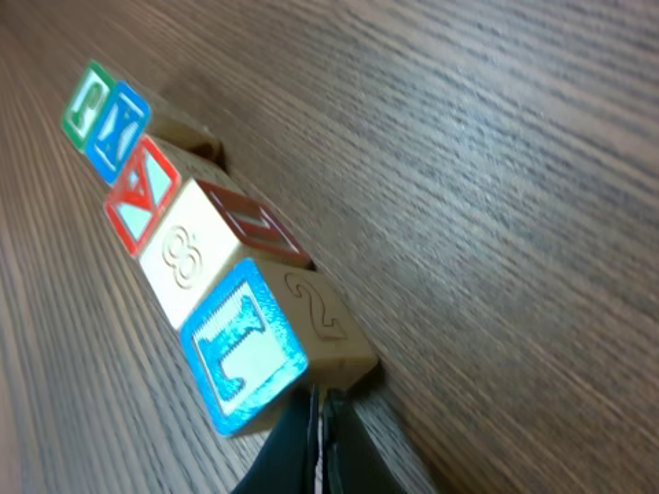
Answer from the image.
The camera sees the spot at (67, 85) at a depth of 25 cm.
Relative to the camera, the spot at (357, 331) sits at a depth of 11 cm.
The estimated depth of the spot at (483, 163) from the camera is 11 cm.
